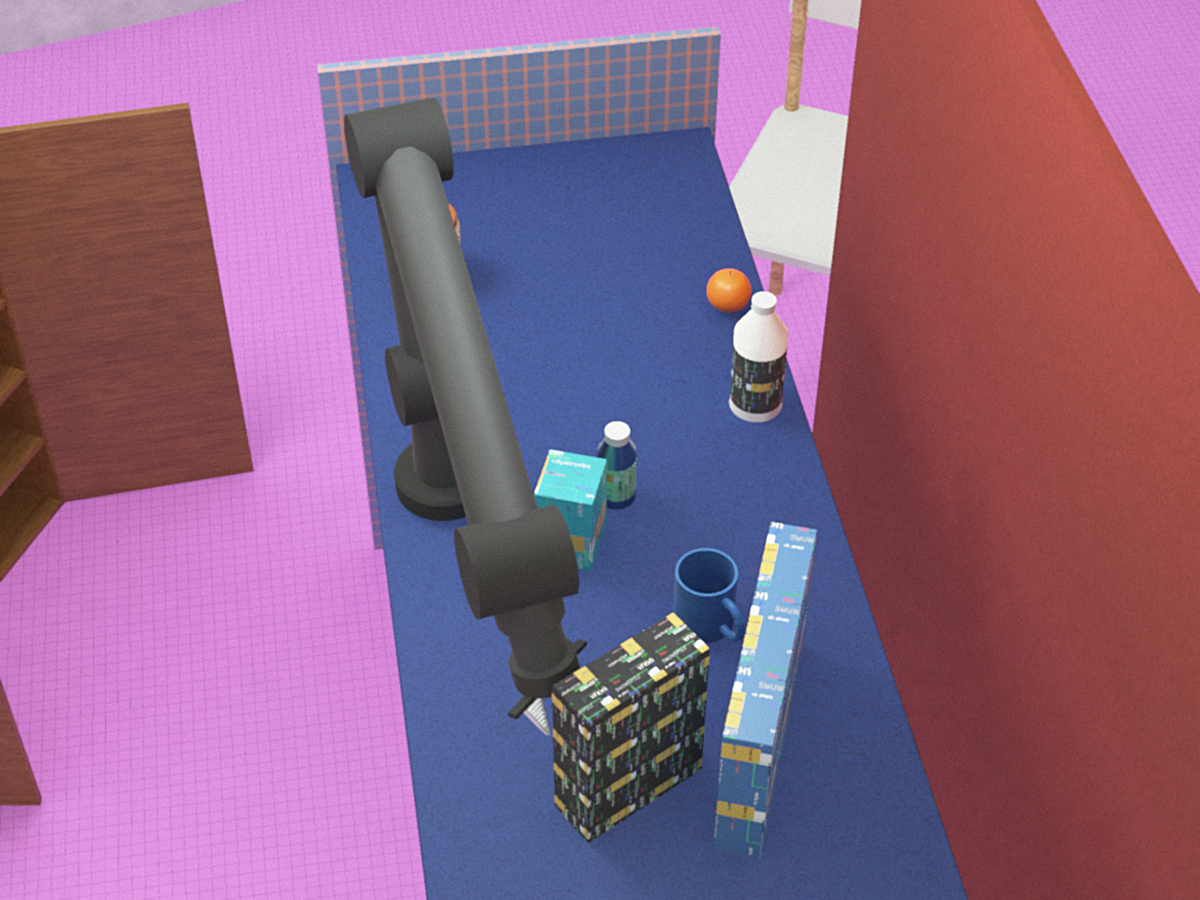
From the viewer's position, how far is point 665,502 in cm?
252.4

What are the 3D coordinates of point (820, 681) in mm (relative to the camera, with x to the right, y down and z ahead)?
(255, 268, 2331)

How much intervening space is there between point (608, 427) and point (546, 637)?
460 millimetres

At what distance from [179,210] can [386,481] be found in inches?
37.31

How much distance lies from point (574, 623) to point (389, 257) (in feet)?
1.58

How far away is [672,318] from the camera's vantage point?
2759 millimetres

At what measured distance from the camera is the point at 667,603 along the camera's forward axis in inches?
94.92

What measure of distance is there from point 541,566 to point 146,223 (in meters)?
1.54

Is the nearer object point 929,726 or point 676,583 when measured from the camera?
point 676,583

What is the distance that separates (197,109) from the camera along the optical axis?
451.8cm

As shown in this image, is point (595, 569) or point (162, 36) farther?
point (162, 36)

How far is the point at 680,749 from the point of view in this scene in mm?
2183

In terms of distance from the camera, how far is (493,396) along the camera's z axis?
209.0 centimetres

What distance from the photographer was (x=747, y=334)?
8.305 ft

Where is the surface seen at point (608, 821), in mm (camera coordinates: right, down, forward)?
(9, 401, 2177)

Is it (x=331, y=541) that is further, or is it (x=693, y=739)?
(x=331, y=541)

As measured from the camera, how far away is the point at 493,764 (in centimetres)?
225.0
